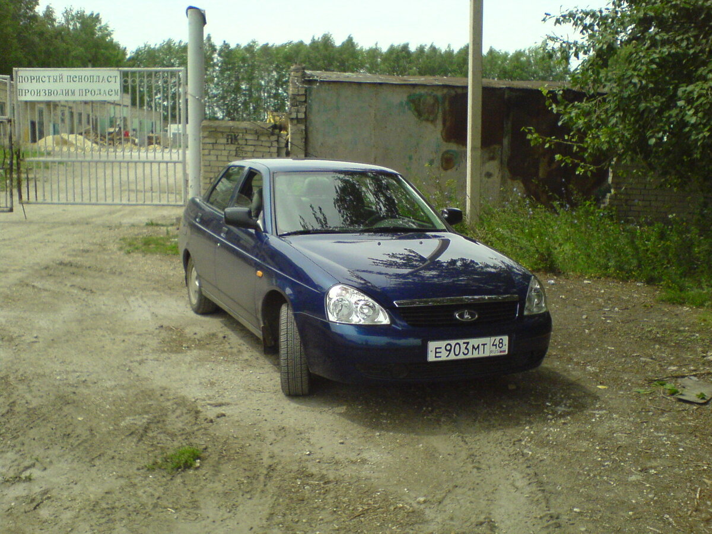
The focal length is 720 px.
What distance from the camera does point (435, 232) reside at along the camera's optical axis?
5336 mm

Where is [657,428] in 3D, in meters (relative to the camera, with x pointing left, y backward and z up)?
(-1.72, -4.13, -0.92)

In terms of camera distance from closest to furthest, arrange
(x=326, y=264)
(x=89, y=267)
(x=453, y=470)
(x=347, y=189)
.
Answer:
(x=453, y=470) < (x=326, y=264) < (x=347, y=189) < (x=89, y=267)

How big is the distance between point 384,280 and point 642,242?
530 cm

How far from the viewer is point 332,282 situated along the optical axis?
4.17 meters

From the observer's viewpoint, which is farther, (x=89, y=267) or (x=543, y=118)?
(x=543, y=118)

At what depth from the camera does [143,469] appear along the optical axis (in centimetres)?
349

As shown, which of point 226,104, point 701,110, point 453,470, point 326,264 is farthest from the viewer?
point 226,104

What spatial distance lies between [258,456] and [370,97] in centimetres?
873

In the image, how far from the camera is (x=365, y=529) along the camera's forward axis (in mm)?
2996

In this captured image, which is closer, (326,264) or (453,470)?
(453,470)

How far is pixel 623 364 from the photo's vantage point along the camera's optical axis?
5363 millimetres

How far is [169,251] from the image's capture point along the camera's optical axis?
9.93 metres

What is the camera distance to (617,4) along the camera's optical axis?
8016mm

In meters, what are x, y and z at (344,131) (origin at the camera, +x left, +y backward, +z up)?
(0.18, -11.54, 2.16)

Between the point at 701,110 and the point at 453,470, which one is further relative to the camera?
the point at 701,110

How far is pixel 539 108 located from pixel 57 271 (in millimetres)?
7816

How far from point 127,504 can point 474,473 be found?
1.63 metres

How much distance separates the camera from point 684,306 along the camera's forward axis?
7051 millimetres

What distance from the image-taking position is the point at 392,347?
157 inches

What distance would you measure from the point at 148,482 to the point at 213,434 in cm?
63

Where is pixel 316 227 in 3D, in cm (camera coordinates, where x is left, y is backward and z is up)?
(27, -504, 27)

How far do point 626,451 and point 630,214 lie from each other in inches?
334
